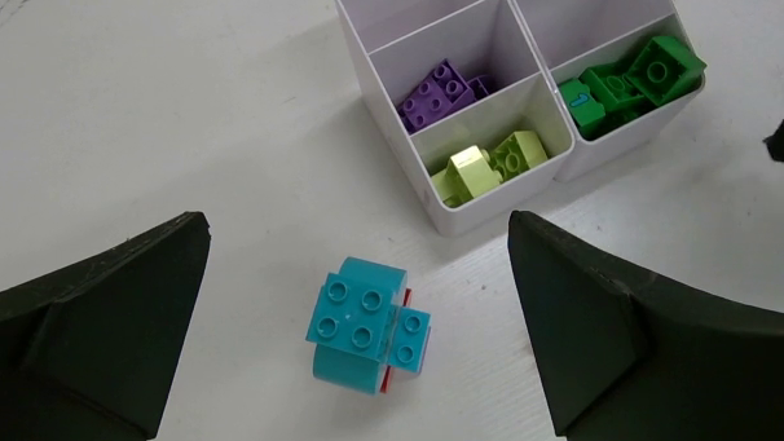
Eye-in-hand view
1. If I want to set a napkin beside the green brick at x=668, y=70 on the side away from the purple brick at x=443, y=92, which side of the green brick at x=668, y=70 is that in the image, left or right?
right
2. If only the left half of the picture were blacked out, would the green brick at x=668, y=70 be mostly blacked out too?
no
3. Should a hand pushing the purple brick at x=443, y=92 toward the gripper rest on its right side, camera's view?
yes
